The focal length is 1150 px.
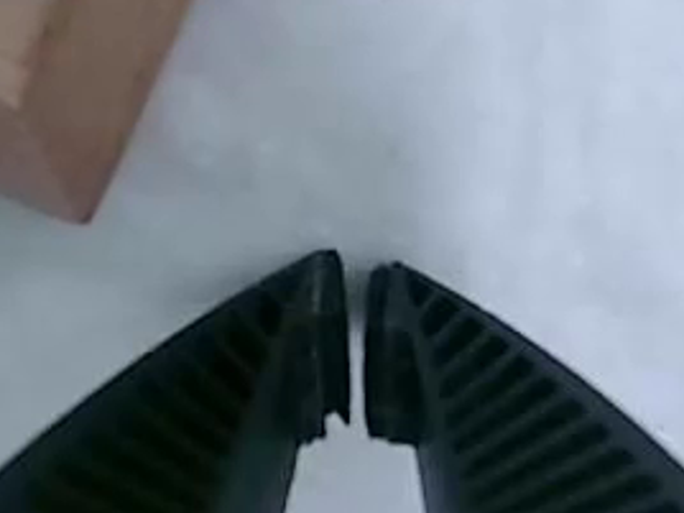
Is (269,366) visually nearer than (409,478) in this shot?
Yes

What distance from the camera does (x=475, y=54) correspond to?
11.1 cm

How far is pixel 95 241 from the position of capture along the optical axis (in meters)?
0.126

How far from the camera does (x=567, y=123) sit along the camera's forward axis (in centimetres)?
11.4

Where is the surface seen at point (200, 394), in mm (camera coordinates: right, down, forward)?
(-13, 12, 106)

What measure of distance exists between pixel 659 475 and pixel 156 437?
42 mm

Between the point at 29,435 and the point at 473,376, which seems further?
the point at 29,435

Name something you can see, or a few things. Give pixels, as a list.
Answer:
- tray (111, 3)

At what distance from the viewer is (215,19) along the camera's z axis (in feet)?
0.368

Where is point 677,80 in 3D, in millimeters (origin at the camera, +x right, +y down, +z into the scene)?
(33, -17, 111)

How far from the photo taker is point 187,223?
12.4cm

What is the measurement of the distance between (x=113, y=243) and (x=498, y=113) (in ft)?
0.144

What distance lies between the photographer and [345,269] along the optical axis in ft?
0.411

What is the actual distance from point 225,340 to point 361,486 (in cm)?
3.6

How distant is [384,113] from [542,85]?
0.016 m

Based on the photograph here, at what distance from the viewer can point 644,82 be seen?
0.366ft

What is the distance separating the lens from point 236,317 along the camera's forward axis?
4.55 inches
